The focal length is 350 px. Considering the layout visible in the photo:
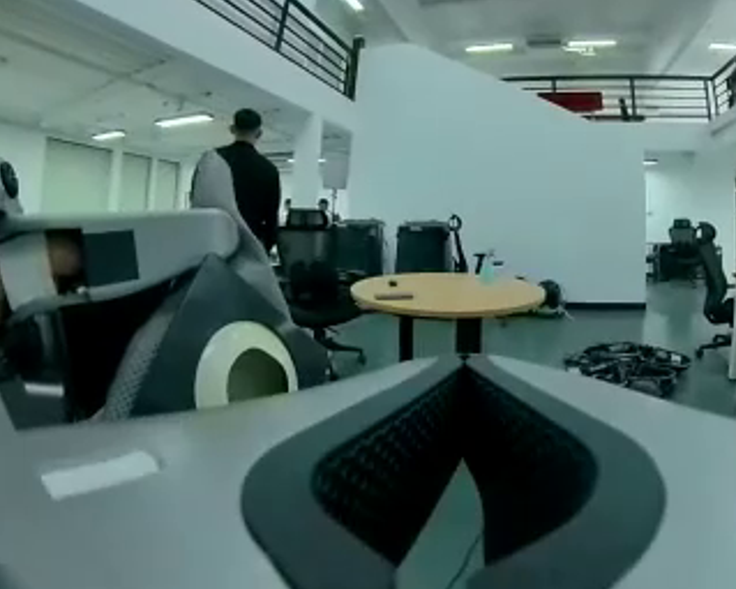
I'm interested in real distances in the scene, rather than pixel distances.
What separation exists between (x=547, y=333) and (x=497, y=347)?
593 millimetres

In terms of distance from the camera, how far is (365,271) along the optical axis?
3.969 meters

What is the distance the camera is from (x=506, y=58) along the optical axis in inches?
239.83

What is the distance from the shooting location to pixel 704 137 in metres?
3.172

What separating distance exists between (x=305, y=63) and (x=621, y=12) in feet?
19.326

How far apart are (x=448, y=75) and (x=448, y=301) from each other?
11.543 feet

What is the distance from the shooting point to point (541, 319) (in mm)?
3369

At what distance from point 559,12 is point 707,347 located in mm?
6482

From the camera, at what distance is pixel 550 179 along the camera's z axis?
337.2 centimetres

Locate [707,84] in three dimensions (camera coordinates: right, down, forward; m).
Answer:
(5.093, -2.943, 2.961)

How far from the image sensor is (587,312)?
341.1 centimetres

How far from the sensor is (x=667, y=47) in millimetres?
3761

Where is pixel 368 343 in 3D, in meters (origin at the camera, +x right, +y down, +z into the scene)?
(-0.005, 0.411, 3.114)

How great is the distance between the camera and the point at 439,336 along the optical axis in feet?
10.358

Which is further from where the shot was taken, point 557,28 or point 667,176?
point 557,28

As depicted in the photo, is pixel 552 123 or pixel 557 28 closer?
pixel 552 123

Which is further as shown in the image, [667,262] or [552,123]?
[667,262]

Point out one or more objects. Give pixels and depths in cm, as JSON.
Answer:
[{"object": "round wooden table", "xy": [425, 294], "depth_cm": 159.1}]
